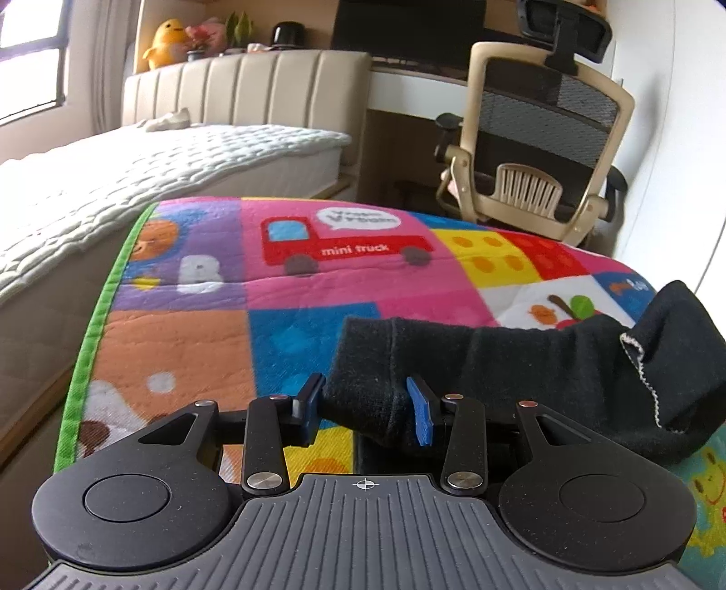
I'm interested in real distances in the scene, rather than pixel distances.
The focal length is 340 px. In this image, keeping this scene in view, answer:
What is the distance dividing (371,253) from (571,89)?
79.1 cm

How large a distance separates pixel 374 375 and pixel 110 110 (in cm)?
280.8

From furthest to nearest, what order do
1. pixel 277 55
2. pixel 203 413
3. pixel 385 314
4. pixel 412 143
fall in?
1. pixel 412 143
2. pixel 277 55
3. pixel 385 314
4. pixel 203 413

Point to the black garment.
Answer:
(521, 376)

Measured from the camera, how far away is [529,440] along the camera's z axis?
2.86 inches

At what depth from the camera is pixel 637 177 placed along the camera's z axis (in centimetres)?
70.0

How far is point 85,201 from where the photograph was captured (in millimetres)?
436

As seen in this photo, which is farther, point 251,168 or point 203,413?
point 251,168

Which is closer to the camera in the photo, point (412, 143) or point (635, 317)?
point (635, 317)

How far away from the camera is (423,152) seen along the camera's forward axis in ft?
5.18

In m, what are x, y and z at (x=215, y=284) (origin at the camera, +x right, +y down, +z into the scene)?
(-0.113, -0.012, 0.242)

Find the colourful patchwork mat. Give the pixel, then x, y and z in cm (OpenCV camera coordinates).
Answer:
(344, 253), at (-1.7, -4.1, 29.9)

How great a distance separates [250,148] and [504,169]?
2.268 feet

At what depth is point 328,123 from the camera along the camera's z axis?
1.14 meters

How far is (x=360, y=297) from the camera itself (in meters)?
0.26

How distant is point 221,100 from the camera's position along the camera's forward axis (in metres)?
1.20

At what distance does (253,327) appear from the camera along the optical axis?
217 millimetres

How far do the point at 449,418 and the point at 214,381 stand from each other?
139 millimetres

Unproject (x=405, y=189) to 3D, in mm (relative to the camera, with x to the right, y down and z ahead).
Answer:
(216, -574, 1696)
